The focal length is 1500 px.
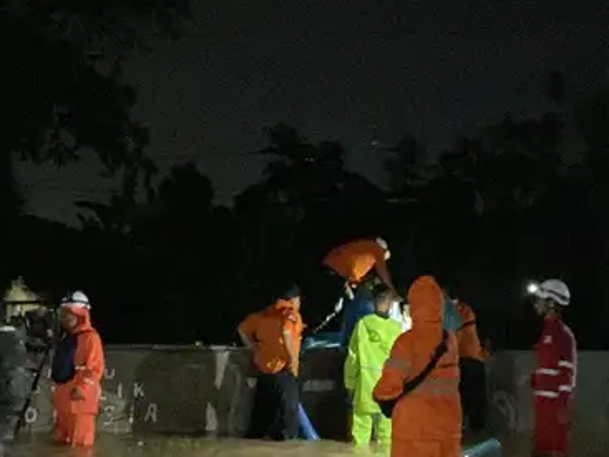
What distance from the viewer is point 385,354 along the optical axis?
14815mm

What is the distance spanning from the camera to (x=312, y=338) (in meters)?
17.1

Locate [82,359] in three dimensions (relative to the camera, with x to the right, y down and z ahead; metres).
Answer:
(-2.16, 1.28, 14.69)

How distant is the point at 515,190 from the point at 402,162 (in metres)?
5.94

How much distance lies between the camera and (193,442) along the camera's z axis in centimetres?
1555

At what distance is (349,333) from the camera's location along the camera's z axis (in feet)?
50.4

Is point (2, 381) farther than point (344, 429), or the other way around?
point (344, 429)

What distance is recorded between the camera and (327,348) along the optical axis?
16954 mm

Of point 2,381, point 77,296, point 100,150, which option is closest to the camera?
point 2,381

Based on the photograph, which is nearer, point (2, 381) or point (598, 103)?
point (2, 381)

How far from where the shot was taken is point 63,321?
1499 cm

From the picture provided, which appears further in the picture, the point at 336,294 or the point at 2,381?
the point at 336,294

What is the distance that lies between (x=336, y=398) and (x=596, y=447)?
324 centimetres

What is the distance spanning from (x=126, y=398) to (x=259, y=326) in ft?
6.57

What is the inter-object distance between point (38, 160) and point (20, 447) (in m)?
15.9

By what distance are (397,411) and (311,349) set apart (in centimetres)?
658

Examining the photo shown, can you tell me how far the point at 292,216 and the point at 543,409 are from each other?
19712 mm

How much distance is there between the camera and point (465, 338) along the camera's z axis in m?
15.9

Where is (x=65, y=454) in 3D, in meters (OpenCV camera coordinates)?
(-2.24, 2.12, 14.13)

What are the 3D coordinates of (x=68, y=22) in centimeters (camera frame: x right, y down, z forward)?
(-465, -407, 3015)

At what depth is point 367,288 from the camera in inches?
606

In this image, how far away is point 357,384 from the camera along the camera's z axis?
14.9m

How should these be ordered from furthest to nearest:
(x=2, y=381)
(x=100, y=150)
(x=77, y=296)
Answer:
1. (x=100, y=150)
2. (x=77, y=296)
3. (x=2, y=381)
